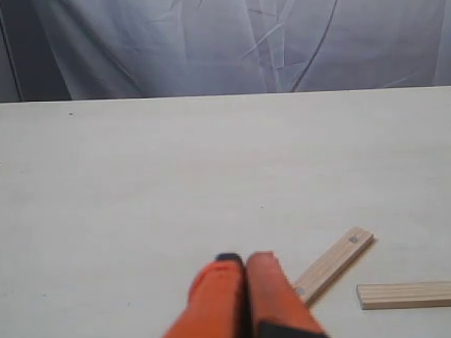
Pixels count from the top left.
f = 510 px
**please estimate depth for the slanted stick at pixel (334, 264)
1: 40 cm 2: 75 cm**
1

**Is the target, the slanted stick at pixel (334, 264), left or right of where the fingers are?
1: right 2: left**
1

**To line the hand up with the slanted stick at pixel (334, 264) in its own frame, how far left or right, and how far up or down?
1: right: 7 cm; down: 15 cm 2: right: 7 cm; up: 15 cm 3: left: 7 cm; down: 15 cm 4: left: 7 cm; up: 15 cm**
1

